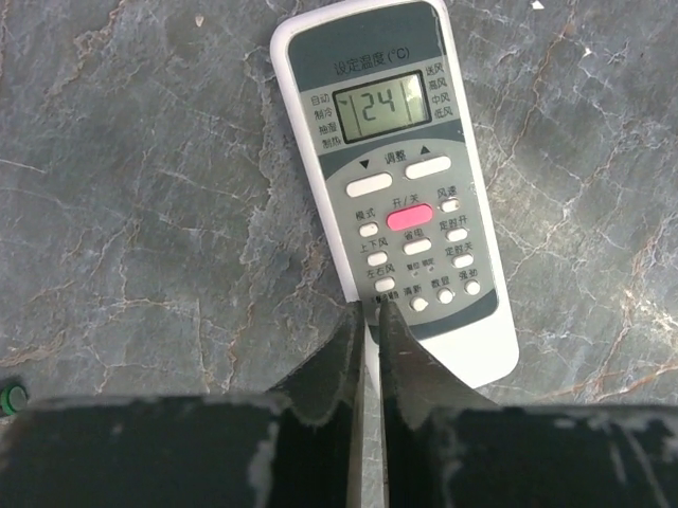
depth check: the spot at 357,24 beyond the spot at 522,185?
=> No
At what distance from the camera does the spot at 380,269 appear, in centimeters? No need to be exact. Write numbers in words.
=> Fifteen centimetres
At what distance from the camera does the spot at 28,333 appear, in centimeters? No need to be exact. Write numbers in words.
=> Sixteen centimetres
For the log: distance between the spot at 28,333 and the spot at 83,138, in centimeters? No need to be exact. Write numbers in words.
=> Seven centimetres
Estimate the distance between the camera and the spot at 574,162. Use centimeters. No need to be exact. Write numbers in words.
=> Sixteen centimetres
I want to know how far the spot at 83,138 is from the camera. Use centimeters. No need to be exact. Write numbers in words.
=> Fifteen centimetres
Say the depth of the spot at 15,289. Use centimeters. No need to be exact. Write numbers in words.
=> Sixteen centimetres
